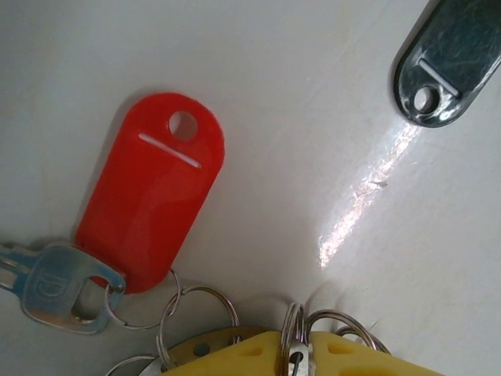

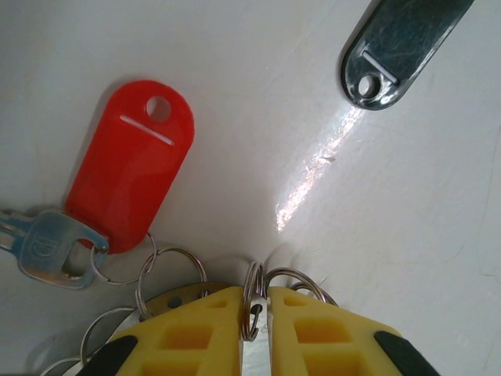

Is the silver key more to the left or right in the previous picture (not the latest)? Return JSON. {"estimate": "left"}
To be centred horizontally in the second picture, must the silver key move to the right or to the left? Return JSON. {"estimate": "right"}
